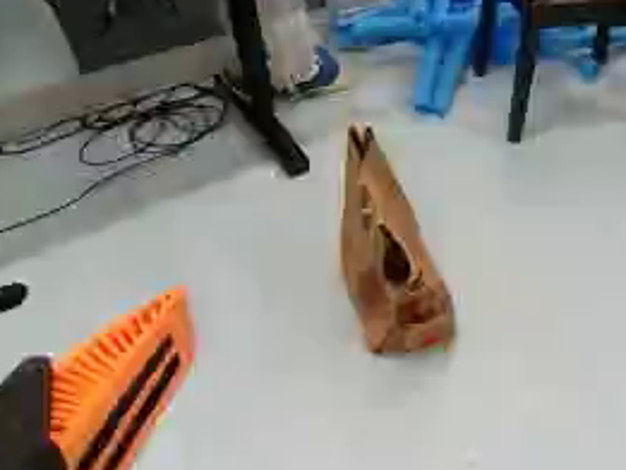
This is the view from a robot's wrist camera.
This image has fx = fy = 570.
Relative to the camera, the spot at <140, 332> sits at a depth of 16 cm.
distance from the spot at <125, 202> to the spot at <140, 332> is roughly 149 cm
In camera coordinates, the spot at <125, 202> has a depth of 159 cm.
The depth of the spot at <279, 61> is 175 cm.
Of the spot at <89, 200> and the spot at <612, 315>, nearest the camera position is the spot at <612, 315>.
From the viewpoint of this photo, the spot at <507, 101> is 171 cm away.
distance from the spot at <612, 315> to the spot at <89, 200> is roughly 131 cm
